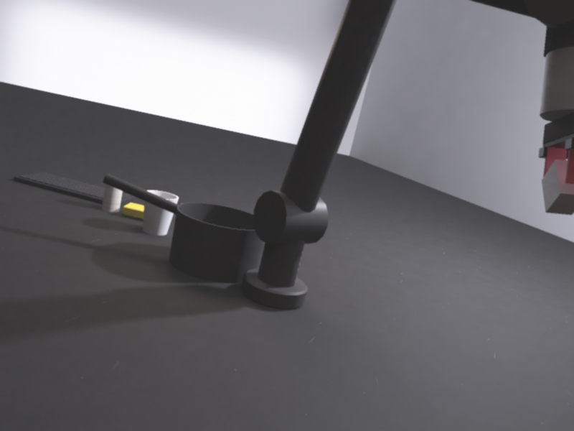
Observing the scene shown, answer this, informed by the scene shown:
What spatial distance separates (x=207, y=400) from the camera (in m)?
0.625

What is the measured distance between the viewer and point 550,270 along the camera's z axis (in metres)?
1.952

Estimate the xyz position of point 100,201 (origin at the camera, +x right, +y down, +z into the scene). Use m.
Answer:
(-0.513, -0.038, 1.400)

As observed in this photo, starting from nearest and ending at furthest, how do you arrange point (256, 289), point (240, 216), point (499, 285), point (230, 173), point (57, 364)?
point (57, 364), point (256, 289), point (240, 216), point (499, 285), point (230, 173)

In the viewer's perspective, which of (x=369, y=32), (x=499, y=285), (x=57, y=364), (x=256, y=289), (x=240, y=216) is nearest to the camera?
(x=57, y=364)

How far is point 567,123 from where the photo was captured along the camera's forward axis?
1.953 ft

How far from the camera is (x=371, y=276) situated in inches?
51.63

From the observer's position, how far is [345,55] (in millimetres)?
850

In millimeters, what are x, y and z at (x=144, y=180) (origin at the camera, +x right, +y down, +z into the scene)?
(-518, -127, 1855)

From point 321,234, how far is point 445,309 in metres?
0.405

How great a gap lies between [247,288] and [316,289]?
20.0cm

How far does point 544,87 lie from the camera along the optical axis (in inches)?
24.24

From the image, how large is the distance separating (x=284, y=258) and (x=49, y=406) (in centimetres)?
50.1

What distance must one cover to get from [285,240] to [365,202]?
1690mm

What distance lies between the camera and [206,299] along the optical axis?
0.928 m

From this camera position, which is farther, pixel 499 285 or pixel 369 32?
pixel 499 285

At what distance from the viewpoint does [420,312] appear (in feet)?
3.693

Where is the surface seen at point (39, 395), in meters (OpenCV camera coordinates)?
(-0.273, 0.199, 0.563)

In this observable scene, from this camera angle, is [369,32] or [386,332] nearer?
[369,32]

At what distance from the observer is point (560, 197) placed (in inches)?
23.35

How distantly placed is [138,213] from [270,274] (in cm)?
51.2

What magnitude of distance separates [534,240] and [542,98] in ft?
7.500
